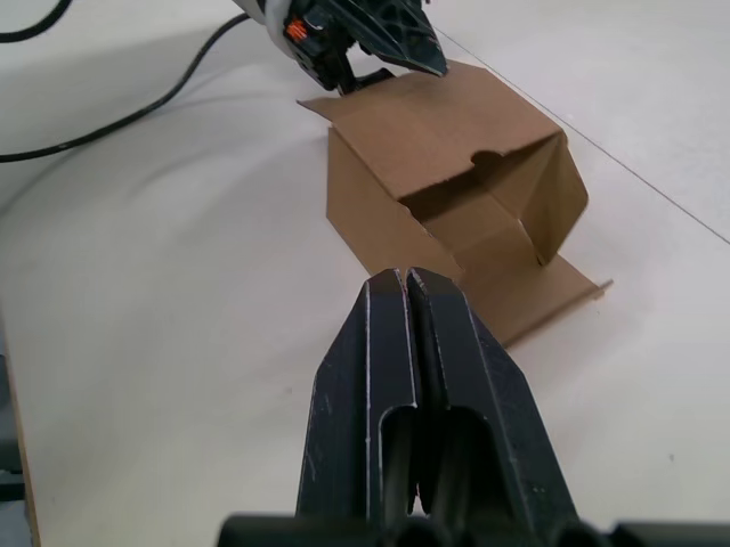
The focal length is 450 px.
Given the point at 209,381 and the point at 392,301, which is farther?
the point at 209,381

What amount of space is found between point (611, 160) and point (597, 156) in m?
0.01

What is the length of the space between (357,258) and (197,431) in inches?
4.90

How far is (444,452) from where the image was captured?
0.204 ft

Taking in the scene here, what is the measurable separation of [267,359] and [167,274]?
0.08 metres

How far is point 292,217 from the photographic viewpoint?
0.930 ft

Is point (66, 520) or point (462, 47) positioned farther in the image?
point (462, 47)

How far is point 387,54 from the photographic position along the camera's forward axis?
23.4cm

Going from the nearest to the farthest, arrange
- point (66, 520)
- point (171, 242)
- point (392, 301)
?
1. point (392, 301)
2. point (66, 520)
3. point (171, 242)

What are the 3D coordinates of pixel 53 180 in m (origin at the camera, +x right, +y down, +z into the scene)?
(-0.210, -0.060, 0.300)

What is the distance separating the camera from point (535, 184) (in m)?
0.26

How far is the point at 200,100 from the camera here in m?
0.35

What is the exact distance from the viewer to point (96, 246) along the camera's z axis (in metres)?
0.27

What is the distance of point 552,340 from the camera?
9.12 inches

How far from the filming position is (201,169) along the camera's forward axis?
1.010ft

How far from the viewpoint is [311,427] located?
0.06 m

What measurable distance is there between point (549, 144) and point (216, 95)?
0.26 meters

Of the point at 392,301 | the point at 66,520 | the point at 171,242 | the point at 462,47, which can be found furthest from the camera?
the point at 462,47

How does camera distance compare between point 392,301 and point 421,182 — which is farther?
point 421,182

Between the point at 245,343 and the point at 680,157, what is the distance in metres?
0.34

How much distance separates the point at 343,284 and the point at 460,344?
18.9 centimetres

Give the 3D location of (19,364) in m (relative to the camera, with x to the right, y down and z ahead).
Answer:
(-0.174, 0.048, 0.225)

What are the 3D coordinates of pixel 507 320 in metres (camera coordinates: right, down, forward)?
(0.076, 0.027, 0.238)
